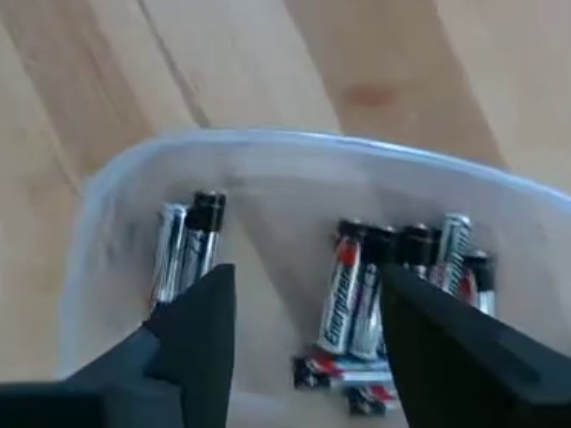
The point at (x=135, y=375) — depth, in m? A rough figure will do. 0.06 metres
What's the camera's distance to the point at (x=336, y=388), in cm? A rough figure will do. 17 centimetres
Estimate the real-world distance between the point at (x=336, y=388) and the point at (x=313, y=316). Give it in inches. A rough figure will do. 1 inch
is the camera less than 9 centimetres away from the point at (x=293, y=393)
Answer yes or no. no
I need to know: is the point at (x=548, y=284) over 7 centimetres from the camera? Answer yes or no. yes
